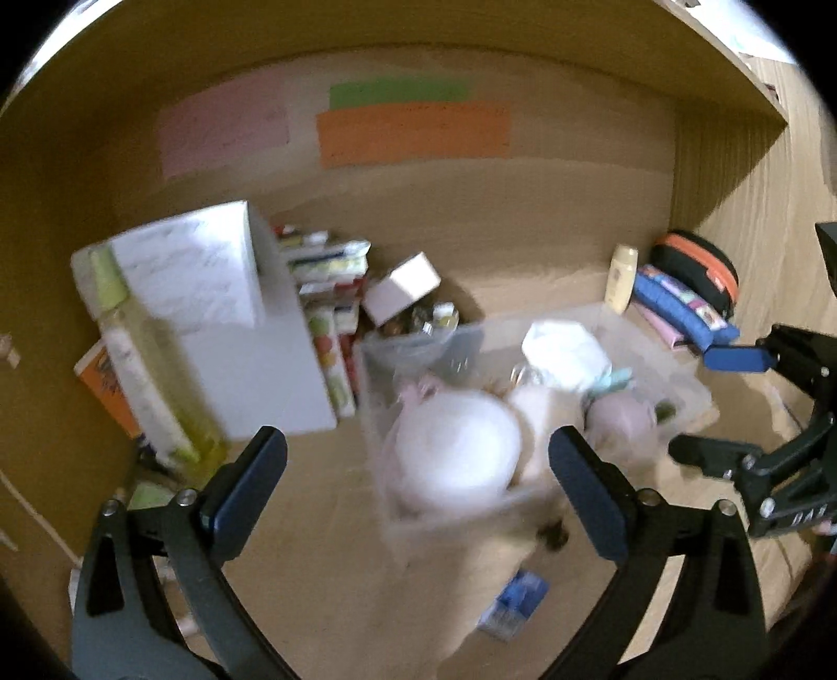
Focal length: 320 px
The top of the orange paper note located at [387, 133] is 10.5 in above the table.
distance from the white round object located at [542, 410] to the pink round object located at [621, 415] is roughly 2.5 in
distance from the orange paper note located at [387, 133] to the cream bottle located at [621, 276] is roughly 13.8 in
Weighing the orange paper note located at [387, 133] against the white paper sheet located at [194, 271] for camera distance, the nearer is the white paper sheet.
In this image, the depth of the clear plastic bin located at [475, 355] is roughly 11.7 in.
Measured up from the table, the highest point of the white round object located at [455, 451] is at 3.7 in.
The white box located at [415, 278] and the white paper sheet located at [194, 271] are 7.5 in apart.
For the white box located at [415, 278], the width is 1.4 in.
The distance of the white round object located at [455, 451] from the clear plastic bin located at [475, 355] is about 6.0 in.
